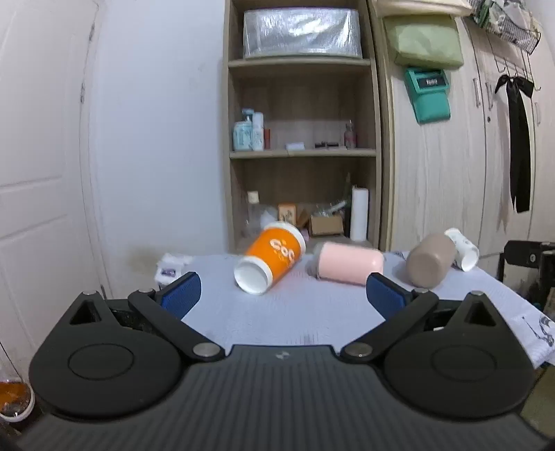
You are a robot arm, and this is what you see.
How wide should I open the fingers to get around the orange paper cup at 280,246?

2.9 inches

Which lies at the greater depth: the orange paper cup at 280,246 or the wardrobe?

the wardrobe

